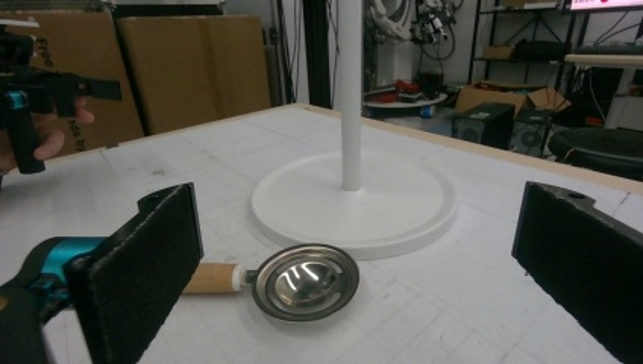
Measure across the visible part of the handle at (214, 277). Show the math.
Actual span ≈ 1.9 cm
Opposite edges: (214, 263), (214, 291)
Apparent span = 291 - 263 = 28 px
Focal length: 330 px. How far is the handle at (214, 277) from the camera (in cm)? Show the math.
Depth = focal length * actual span / apparent span = 330 * 1.9 / 28 = 22.4 cm
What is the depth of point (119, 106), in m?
1.757
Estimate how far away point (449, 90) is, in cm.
304.7
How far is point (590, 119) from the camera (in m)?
2.246
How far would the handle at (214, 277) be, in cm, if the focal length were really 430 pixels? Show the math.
Depth = focal length * actual span / apparent span = 430 * 1.9 / 28 = 29.2 cm
